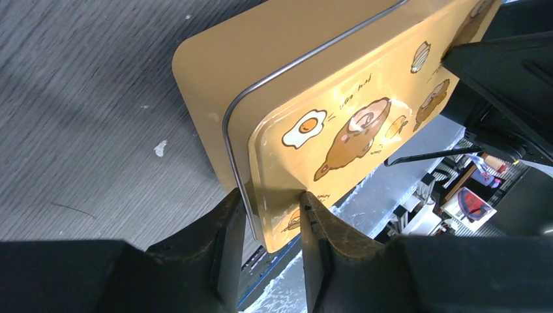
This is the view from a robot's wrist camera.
The distance separating the box @ x=313, y=79 from the fingertips is 7.1 cm.
